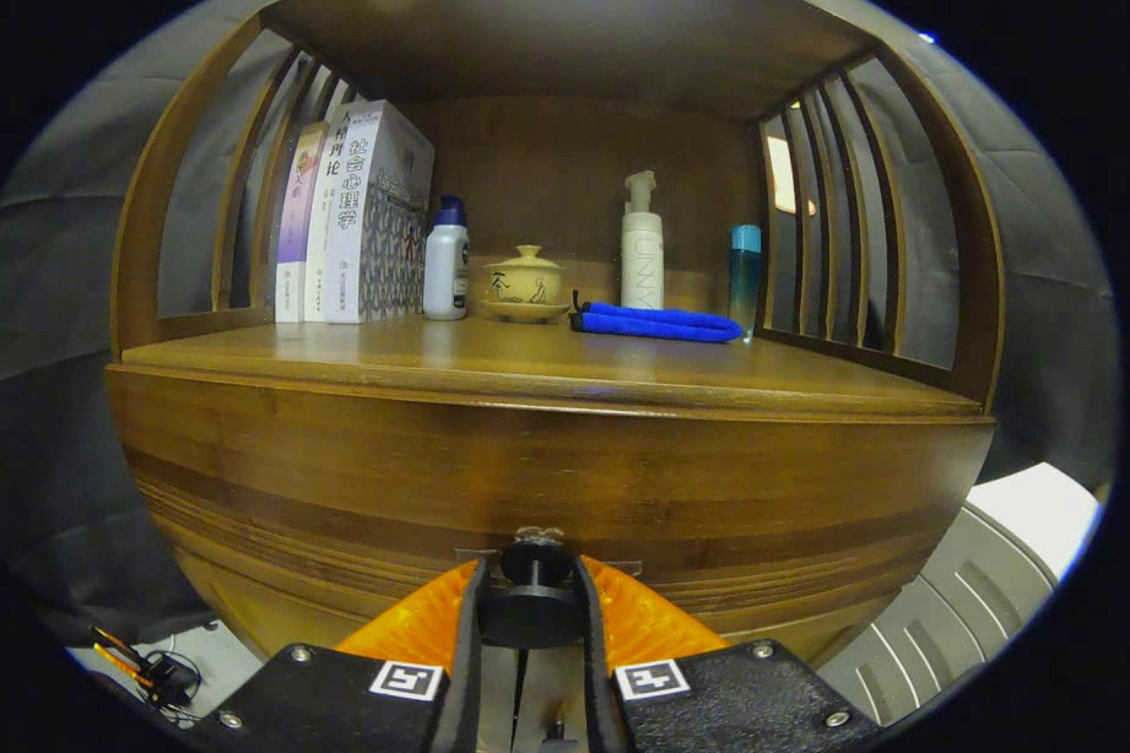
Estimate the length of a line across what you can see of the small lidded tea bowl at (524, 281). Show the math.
True span ≈ 6.9 cm
Edge pixels: (488, 283), (563, 283)
Span in the image = 563 − 488 = 75 px
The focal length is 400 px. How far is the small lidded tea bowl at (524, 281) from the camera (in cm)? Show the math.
Distance from the camera = focal length × true span / span in the image = 400 × 6.9 / 75 = 36.8 cm
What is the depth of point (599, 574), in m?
0.13
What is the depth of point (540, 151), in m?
0.41
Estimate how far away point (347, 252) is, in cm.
29.1
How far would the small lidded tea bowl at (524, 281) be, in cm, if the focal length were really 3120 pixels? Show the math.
Distance from the camera = focal length × true span / span in the image = 3120 × 6.9 / 75 = 287.0 cm
